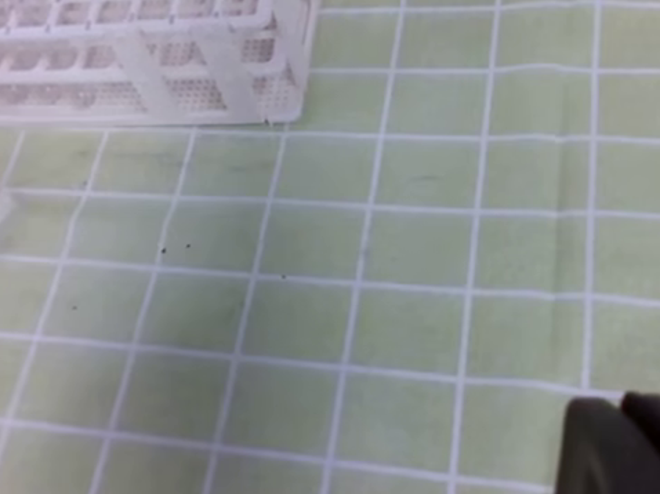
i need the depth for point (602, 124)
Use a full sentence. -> Along the camera's viewing axis, point (602, 124) is 380 mm out.
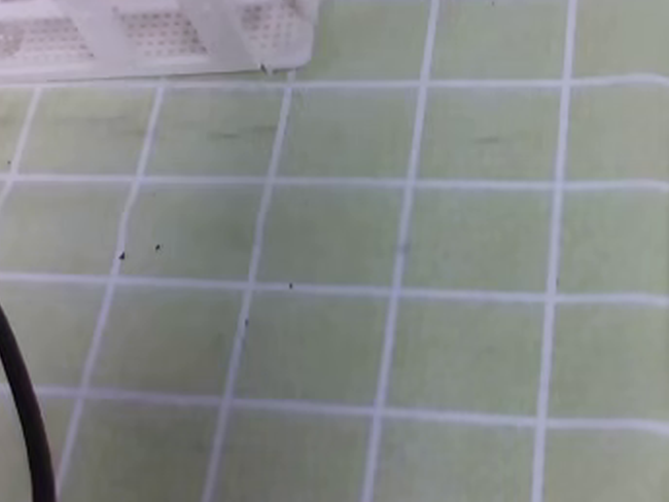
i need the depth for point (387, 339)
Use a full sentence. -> Along the camera's viewing axis, point (387, 339) is 354 mm out.
